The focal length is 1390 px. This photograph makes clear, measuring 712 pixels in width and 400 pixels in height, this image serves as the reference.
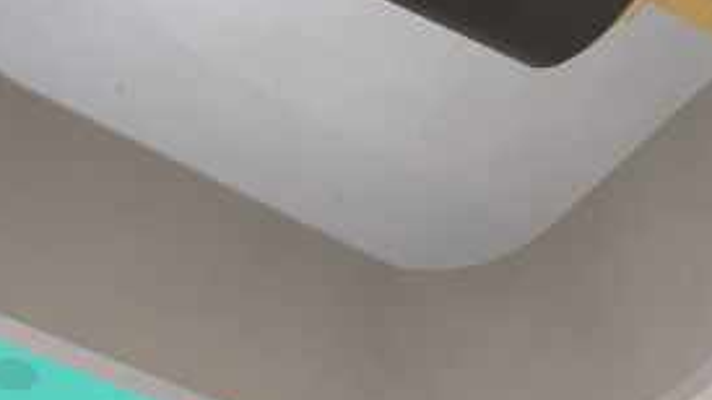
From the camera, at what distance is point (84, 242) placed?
17.6 cm

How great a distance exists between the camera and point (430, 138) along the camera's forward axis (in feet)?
0.66

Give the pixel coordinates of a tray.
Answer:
[445, 183]

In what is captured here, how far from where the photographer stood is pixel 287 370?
18.5 cm

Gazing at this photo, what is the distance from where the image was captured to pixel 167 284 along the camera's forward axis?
18.1cm

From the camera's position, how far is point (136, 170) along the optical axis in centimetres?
19.3

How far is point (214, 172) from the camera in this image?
202mm
